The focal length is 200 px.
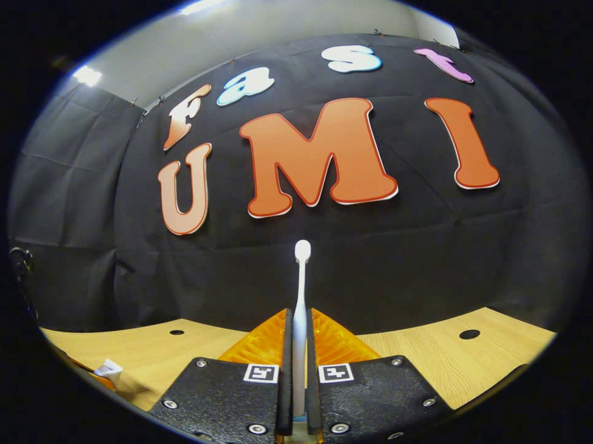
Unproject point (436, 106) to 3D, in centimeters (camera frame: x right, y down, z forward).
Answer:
(36.0, -34.5, 32.5)

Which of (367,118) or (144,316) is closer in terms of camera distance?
(367,118)

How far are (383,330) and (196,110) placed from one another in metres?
0.980

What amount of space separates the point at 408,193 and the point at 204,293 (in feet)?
2.138

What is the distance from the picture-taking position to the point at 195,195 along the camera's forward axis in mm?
533

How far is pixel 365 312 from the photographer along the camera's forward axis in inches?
16.33

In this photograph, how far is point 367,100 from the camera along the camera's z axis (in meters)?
0.376

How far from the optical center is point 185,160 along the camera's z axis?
545 mm

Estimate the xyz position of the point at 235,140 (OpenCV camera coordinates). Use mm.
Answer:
(-166, -255, 482)

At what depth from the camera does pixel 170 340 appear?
0.396 meters

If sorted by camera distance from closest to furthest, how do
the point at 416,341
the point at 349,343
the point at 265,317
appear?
the point at 349,343, the point at 416,341, the point at 265,317

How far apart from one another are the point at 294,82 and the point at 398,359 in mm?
642

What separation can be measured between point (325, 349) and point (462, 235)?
449mm

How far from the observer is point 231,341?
0.443m

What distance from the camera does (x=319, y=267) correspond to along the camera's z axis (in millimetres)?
443

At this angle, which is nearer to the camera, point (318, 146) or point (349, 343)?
point (349, 343)

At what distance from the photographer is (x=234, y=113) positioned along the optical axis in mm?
485
